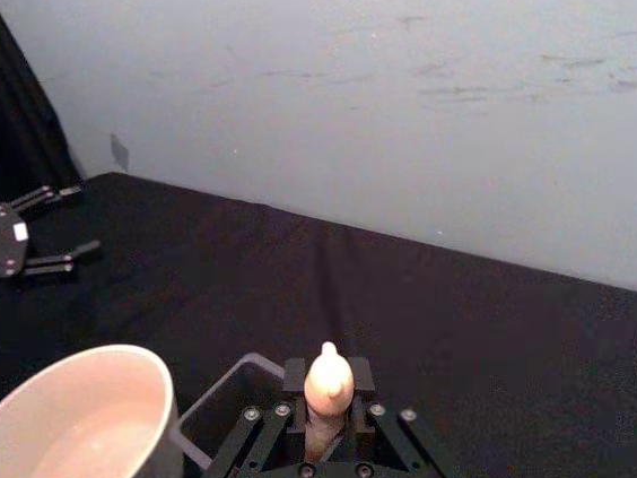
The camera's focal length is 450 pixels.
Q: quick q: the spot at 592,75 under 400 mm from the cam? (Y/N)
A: Y
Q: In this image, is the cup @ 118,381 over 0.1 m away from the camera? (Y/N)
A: Y
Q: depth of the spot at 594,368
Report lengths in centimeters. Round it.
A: 31 cm
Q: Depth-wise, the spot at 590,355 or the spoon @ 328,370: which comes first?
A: The spoon @ 328,370
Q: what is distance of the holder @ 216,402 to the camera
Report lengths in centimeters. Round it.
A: 20 cm
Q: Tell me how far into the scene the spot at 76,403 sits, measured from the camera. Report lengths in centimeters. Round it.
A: 31 cm
